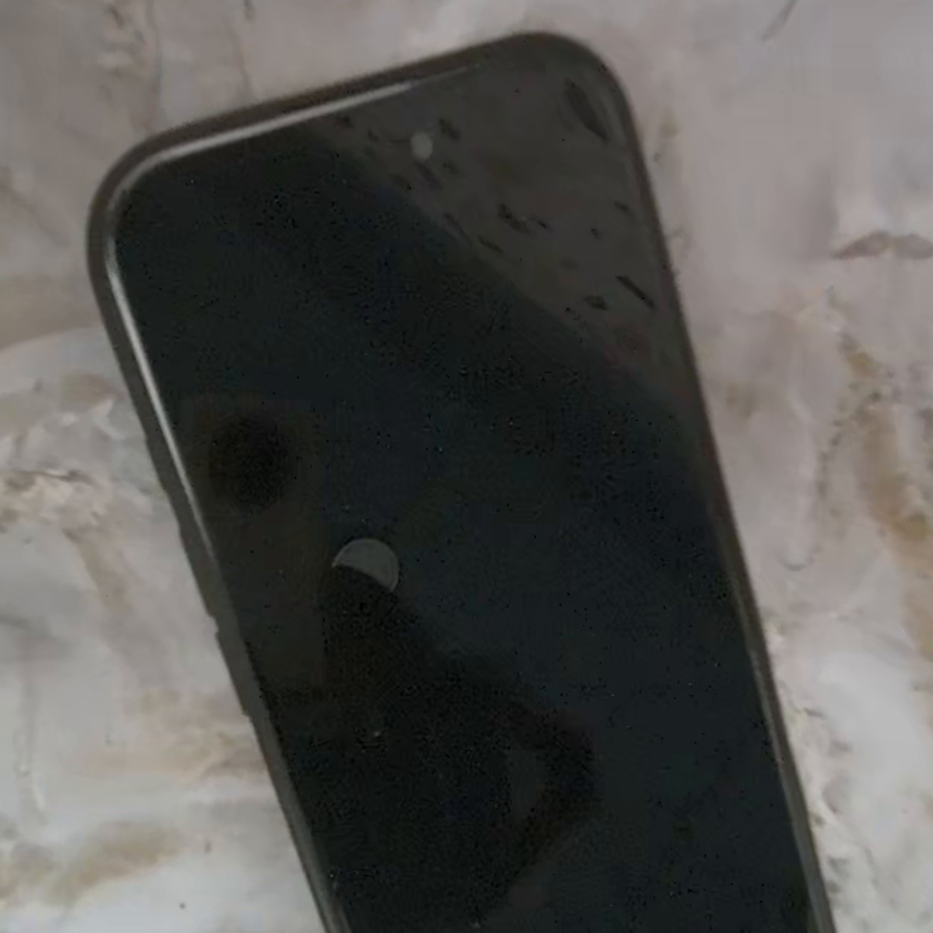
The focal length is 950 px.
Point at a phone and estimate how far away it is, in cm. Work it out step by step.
Pixel: (376, 261)
Opposite edges: (241, 698), (739, 556)
Apparent size = √((739 − 241)² + (698 − 556)²) = 518 px
True size ≈ 7.4 cm
Distance from the camera = focal length × true size ÷ apparent size = 950 × 7.4 ÷ 518 = 13.6 cm
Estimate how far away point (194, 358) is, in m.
0.12
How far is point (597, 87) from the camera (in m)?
0.13
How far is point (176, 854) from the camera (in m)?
0.14
